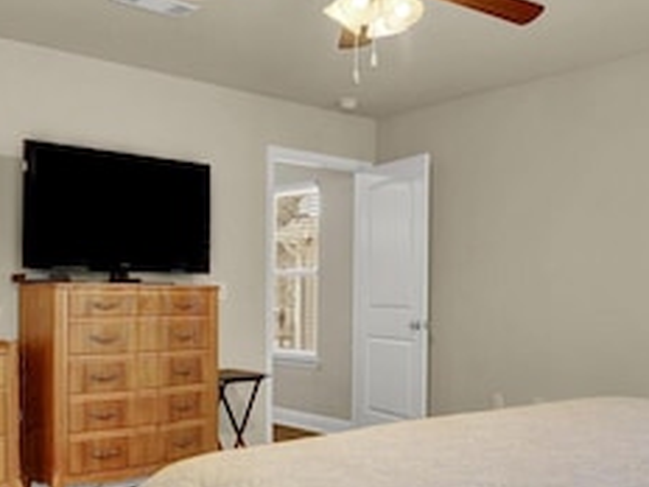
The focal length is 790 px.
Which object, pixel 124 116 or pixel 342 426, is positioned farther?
pixel 342 426

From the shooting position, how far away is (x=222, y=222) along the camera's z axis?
5.11 metres

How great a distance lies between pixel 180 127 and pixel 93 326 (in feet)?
4.84

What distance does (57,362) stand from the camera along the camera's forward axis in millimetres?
3913

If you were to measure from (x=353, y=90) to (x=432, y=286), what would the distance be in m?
1.44

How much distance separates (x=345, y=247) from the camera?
21.5 feet

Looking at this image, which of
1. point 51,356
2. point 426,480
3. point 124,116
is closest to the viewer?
point 426,480

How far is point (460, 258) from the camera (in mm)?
5305

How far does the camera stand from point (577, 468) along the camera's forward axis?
5.73 ft

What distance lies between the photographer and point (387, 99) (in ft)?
17.8

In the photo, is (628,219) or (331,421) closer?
(628,219)

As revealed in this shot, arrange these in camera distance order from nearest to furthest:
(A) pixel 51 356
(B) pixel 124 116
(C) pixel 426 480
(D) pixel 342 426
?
(C) pixel 426 480 → (A) pixel 51 356 → (B) pixel 124 116 → (D) pixel 342 426

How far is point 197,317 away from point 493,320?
1912 mm

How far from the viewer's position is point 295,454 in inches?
73.4

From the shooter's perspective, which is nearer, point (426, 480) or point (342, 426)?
point (426, 480)

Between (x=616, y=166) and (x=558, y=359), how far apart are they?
1188mm

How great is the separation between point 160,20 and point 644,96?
2.55 meters

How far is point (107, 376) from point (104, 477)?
51 centimetres

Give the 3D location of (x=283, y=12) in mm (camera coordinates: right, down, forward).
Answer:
(-169, -1056, 3758)

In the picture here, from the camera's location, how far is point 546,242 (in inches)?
186

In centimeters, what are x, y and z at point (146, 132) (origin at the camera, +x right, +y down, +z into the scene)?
(-103, -64, 482)

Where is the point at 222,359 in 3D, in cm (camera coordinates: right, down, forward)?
(-64, 77, 514)

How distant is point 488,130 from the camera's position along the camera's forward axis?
16.8ft
